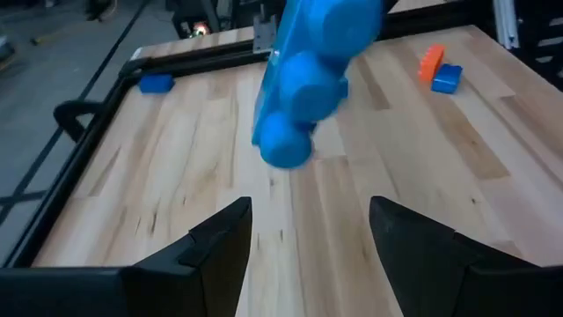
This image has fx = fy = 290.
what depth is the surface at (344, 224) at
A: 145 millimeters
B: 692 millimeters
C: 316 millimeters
C
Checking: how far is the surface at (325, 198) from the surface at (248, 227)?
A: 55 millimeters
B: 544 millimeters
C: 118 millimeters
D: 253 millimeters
D
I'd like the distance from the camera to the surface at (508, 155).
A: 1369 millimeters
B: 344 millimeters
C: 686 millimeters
B
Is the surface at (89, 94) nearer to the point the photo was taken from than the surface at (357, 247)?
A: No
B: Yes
A
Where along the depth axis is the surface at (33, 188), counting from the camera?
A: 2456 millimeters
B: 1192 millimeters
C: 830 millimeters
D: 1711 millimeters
D
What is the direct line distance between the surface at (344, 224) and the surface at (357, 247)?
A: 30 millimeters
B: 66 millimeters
A
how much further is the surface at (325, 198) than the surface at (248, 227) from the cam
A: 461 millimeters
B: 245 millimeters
B
